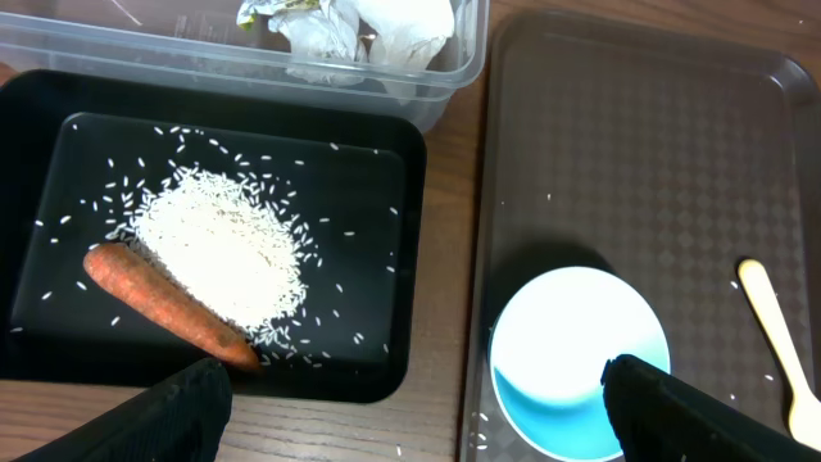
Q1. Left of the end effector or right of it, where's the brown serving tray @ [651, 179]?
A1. Right.

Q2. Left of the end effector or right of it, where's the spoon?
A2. Right.

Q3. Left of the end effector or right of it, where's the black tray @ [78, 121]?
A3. Left.

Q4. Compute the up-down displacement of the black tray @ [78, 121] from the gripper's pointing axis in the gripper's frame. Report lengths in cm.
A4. 1.3 centimetres up.

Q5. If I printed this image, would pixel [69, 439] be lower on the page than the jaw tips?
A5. Yes.

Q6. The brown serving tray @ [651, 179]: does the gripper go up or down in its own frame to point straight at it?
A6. Down.

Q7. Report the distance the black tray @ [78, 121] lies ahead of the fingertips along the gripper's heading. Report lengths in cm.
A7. About 22.9 centimetres.

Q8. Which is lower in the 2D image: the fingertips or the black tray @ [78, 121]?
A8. The fingertips.

